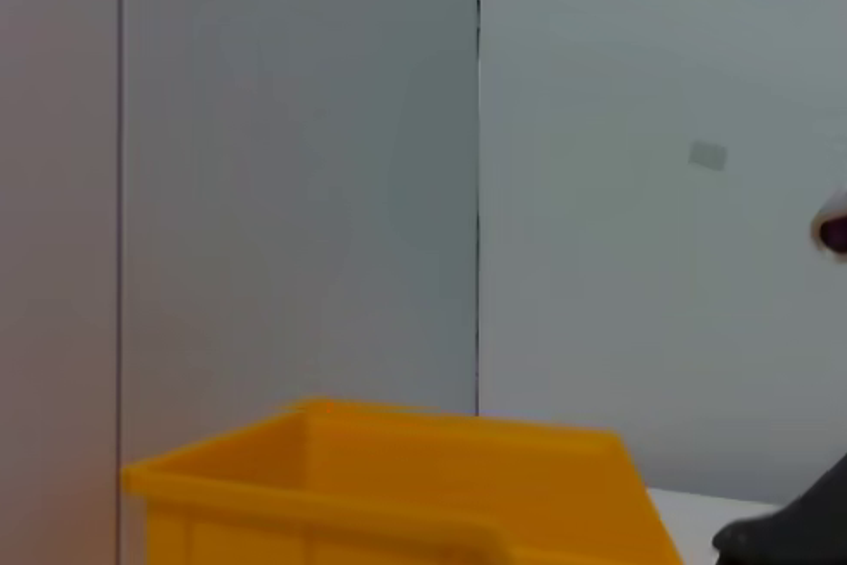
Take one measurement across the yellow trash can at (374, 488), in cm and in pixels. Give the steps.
Physical size: about 23.6 cm
Opposite edges: (125, 488), (643, 488)
Size in the image = 643 - 125 = 518 px
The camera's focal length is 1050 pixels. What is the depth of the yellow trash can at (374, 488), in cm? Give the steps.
Depth = focal length * physical size / size in the image = 1050 * 23.6 / 518 = 47.8 cm
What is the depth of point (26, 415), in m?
0.484
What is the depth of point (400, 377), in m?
0.795
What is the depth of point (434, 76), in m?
0.846
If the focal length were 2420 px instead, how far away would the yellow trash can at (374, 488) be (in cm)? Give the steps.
Depth = focal length * physical size / size in the image = 2420 * 23.6 / 518 = 110.3 cm
